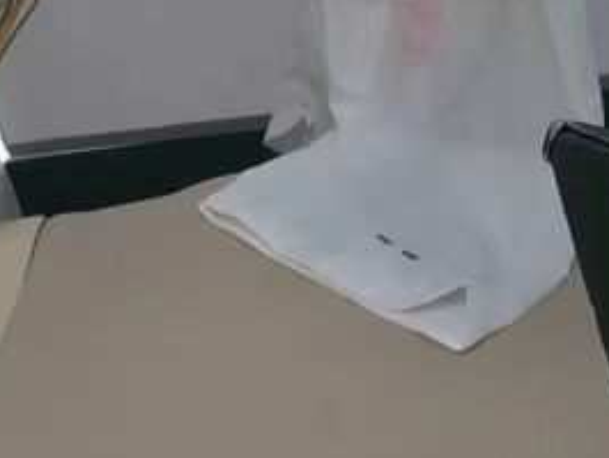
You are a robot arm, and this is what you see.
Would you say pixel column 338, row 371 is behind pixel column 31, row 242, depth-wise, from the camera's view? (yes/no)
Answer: no
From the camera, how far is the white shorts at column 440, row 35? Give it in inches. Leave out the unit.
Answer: 26.1
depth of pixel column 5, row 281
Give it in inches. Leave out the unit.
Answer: 25.7
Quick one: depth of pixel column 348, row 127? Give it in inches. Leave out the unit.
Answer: 28.2
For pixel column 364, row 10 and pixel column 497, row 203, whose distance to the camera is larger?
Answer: pixel column 364, row 10
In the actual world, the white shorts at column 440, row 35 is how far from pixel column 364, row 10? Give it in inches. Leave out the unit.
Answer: 2.5
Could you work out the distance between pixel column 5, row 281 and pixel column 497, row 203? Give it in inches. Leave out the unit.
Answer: 13.7
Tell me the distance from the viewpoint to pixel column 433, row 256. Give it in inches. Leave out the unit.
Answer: 22.1
